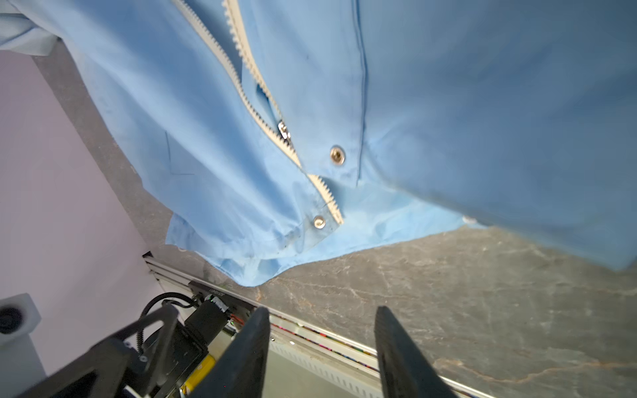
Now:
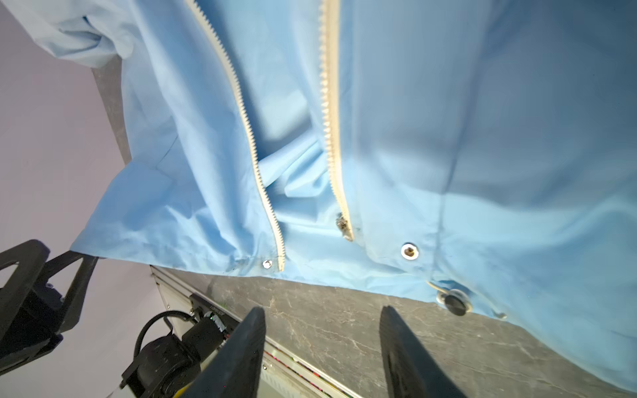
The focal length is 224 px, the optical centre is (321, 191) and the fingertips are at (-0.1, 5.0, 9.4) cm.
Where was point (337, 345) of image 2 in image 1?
[337, 299]
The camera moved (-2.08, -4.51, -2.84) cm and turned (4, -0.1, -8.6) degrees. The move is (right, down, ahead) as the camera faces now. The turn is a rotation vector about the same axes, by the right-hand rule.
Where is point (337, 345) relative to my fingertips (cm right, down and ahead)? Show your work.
Match in image 1: (337, 299)
Lens distortion: small, but non-square pixels can throw off triangulation
Depth: about 28.8 cm
Right of the camera: about 2.1 cm
Down from the camera: about 18.6 cm
From the fingertips = (right, down, depth) - fingertips = (2.1, 18.6, 28.8) - (-0.1, 5.0, 9.4) = (2.2, 13.6, 19.4) cm
Between the fingers? no
